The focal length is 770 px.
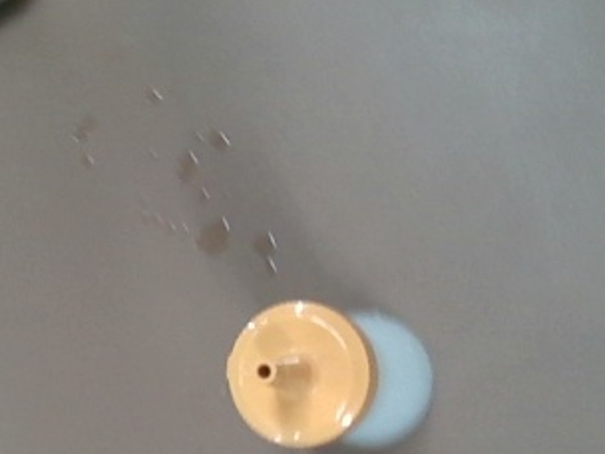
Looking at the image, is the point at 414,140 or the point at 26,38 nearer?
the point at 414,140

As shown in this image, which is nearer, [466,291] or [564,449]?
[564,449]

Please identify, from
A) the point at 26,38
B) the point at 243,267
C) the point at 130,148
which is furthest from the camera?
the point at 26,38

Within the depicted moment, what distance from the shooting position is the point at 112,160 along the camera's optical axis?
501 millimetres

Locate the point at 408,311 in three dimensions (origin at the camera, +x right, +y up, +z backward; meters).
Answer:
(0.057, -0.048, -0.438)

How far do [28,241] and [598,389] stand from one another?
35.4cm

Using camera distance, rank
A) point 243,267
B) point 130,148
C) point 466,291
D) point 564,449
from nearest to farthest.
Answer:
1. point 564,449
2. point 466,291
3. point 243,267
4. point 130,148

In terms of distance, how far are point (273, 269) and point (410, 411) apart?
118 millimetres

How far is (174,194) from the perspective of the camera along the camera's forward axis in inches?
19.13

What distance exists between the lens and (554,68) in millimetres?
448

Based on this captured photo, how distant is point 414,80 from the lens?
1.523 feet

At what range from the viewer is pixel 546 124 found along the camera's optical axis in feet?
1.453

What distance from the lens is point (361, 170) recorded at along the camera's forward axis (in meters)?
0.461

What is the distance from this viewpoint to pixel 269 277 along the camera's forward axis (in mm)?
460

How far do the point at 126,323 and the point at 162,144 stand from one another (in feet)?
0.384

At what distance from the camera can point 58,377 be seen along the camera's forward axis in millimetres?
480

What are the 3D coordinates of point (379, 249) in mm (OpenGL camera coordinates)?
(42, -14, -449)

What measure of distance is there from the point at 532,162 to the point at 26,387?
33.5 cm

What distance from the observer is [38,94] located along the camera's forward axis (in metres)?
0.525

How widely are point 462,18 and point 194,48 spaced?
162 mm

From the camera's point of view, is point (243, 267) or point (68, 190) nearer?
point (243, 267)

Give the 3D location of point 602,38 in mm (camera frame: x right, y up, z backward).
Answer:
(154, 97, -445)

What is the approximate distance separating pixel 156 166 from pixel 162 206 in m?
0.027
